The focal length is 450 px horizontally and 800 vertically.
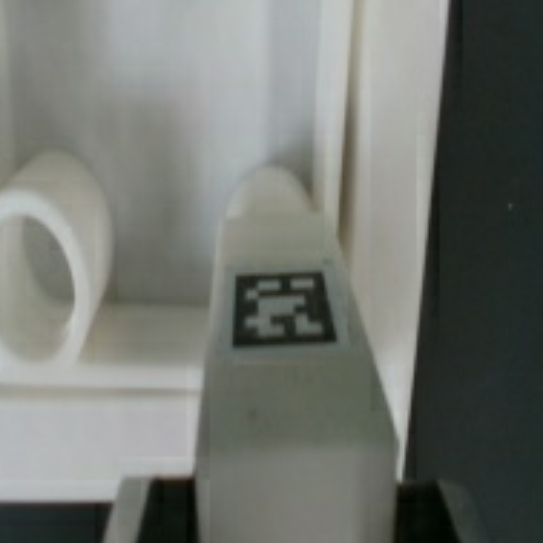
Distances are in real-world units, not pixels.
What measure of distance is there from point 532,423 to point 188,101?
147 mm

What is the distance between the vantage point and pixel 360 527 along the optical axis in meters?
0.070

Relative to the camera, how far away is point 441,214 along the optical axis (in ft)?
0.520

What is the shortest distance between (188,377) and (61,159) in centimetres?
5.6

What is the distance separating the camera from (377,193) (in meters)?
0.126

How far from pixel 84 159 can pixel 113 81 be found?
1.7 cm

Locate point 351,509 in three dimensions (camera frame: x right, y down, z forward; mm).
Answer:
(12, 20, 70)

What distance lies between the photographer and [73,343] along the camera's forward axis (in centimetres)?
13.1

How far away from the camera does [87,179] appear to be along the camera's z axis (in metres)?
0.143

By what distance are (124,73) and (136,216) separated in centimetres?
2.6

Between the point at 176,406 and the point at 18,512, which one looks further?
the point at 18,512

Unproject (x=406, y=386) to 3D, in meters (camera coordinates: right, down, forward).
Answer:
(0.041, 0.020, 0.140)

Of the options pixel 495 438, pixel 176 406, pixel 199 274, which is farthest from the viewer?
pixel 495 438

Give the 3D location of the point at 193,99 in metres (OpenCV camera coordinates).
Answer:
(-0.025, -0.031, 0.143)

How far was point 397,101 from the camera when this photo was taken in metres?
0.121

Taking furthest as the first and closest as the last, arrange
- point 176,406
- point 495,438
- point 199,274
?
1. point 495,438
2. point 199,274
3. point 176,406

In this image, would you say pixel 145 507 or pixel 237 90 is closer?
pixel 145 507

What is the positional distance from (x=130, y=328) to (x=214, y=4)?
0.209ft

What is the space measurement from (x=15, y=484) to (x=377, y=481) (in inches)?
4.55

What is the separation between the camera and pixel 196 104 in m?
0.143

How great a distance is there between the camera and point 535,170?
15.8 centimetres

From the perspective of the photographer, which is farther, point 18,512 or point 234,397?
point 18,512

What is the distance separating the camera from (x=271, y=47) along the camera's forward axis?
0.141m
